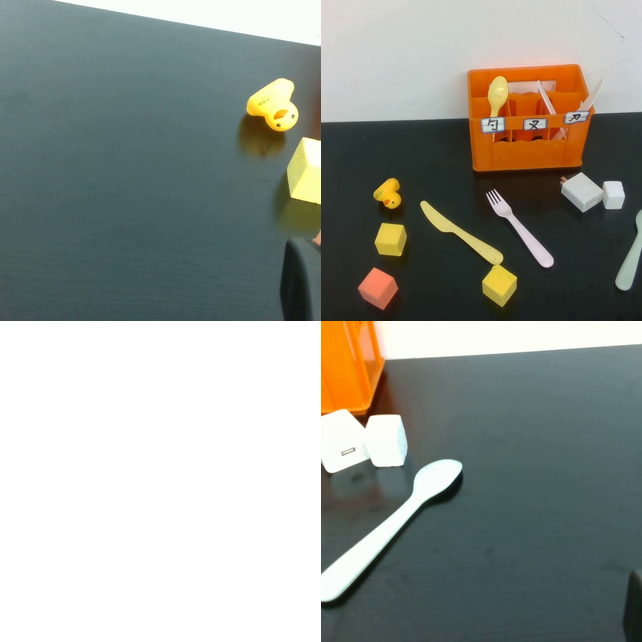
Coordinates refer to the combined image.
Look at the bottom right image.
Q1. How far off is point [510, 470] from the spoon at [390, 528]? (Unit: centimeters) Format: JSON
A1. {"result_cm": 11.7}

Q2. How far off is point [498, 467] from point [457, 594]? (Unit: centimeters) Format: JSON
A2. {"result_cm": 13.7}

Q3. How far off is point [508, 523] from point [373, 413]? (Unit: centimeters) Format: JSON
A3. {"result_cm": 22.7}

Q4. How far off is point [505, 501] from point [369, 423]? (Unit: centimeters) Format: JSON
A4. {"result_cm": 14.2}

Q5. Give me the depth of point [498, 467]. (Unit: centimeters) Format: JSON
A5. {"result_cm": 36.8}

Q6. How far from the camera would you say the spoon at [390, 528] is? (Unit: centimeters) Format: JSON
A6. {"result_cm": 31.2}

